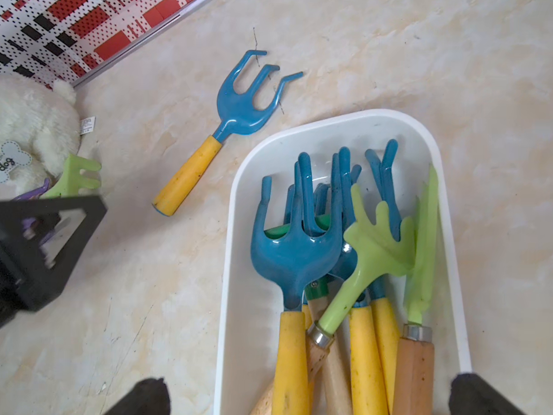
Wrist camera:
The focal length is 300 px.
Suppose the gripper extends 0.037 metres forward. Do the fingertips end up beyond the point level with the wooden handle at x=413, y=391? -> No
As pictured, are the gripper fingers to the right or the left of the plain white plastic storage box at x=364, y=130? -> Left
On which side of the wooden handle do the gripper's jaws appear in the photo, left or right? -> Left
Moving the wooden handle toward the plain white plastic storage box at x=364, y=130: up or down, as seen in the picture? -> Up
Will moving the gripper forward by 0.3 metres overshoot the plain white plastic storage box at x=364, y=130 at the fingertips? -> Yes
